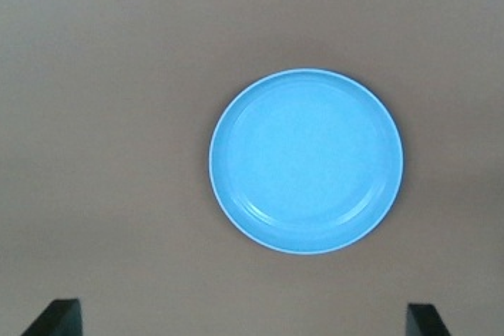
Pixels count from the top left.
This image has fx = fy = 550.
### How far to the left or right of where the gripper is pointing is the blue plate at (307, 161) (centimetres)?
3.7cm to the right, more or less.

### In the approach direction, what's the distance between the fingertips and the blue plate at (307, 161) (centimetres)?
The blue plate at (307, 161) is 41.1cm ahead.

